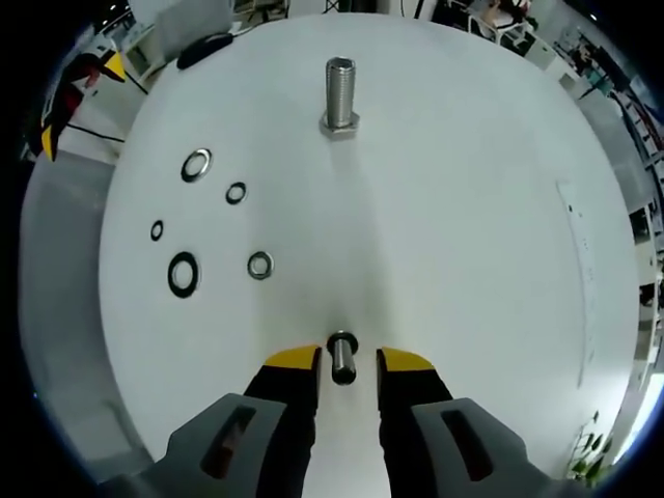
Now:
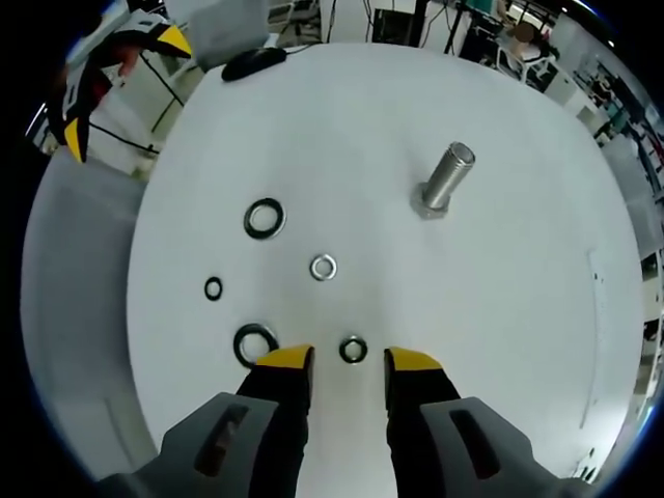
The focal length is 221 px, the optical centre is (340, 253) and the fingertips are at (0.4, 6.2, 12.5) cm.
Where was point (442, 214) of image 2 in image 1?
[351, 132]
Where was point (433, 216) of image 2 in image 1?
[340, 135]
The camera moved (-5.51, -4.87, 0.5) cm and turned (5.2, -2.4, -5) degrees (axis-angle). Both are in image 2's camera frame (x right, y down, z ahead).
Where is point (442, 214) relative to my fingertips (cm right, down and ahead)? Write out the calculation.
Match in image 1: (351, 132)
Lens distortion: too large to triangulate
Depth by eye ~ 15.4 cm
Right of the camera ~ 7.8 cm
Down from the camera ~ -3.0 cm
From the fingertips = (right, down, depth) - fingertips = (7.8, -3.0, 15.4) - (0.4, 6.2, 12.5) = (7.4, -9.2, 2.9) cm
Between the fingers? no
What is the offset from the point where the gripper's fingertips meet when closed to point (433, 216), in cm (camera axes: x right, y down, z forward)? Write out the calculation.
Match in image 1: (340, 135)
Lens distortion: small
With the camera's turn undone = (340, 135) rotated by (-5.2, 2.4, 5) degrees = (358, 160)
Shift in x = 358 - 433 = -75 px
Pixels from centre = 358 - 340 = 18 px
Depth = (focal length * move right - pixels from centre * move ahead) / shift = (221 * (-5.51) - 18 * 0.5) / (-75) = (-1217.71 - 9) / (-75) = -1226.71 / (-75) = 16.4 cm
Right of the camera ~ 7.4 cm
Down from the camera ~ -3.0 cm
From the fingertips = (right, down, depth) - fingertips = (7.4, -3.0, 16.4) - (0.4, 6.2, 12.5) = (7.0, -9.2, 3.9) cm
Between the fingers? no
